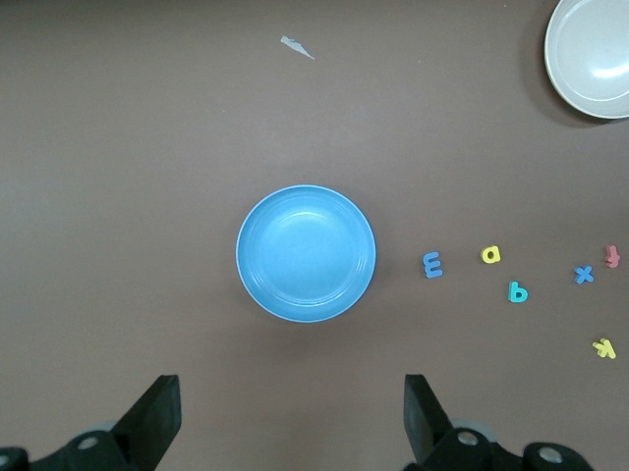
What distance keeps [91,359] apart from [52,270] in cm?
14.8

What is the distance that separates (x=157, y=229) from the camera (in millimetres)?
559

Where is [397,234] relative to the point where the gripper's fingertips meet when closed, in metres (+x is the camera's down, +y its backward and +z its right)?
(-0.071, -0.398, 0.128)

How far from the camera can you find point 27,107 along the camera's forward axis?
0.54 metres

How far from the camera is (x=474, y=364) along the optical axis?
58.2 centimetres

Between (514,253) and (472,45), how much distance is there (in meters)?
0.31

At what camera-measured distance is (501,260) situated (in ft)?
1.86

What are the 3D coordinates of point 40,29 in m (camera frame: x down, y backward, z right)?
(-0.294, -0.530, -0.388)

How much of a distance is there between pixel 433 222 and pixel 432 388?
0.842 feet

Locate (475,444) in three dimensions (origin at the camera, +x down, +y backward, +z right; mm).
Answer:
(55, -100, 42)

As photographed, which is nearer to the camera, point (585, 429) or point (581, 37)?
point (581, 37)

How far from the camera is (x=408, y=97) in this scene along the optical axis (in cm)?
54.2

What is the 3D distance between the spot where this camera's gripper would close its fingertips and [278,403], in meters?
0.47

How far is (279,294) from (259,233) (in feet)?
0.31

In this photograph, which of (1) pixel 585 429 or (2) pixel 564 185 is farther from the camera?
(1) pixel 585 429

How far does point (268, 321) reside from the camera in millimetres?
574

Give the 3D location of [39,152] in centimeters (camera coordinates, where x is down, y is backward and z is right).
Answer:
(-12.7, -54.7, -40.3)

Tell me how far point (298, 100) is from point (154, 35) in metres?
0.22

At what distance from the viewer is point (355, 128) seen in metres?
0.55

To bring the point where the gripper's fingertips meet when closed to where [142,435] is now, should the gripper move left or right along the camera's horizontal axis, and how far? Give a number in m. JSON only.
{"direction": "left", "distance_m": 0.044}

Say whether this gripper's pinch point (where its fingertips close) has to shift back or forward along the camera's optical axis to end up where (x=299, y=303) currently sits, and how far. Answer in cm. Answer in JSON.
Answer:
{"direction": "forward", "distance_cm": 39.5}

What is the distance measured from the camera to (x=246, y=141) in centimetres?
54.7

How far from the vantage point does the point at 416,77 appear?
0.54 metres

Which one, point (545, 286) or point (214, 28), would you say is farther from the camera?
point (545, 286)

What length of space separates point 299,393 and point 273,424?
6.4cm
